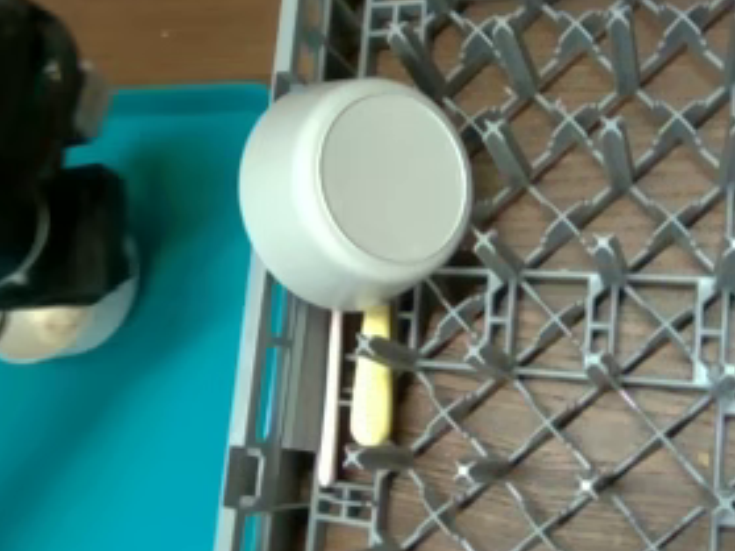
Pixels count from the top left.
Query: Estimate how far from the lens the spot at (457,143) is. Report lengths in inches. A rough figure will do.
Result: Approximately 17 in
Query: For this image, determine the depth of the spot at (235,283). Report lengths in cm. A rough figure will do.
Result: Approximately 53 cm
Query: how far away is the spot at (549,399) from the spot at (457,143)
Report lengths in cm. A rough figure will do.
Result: Approximately 14 cm
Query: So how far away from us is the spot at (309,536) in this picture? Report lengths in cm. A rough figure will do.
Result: Approximately 46 cm
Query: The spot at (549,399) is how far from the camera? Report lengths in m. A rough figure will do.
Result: Approximately 0.45 m
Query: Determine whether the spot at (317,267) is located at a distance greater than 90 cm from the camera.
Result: No
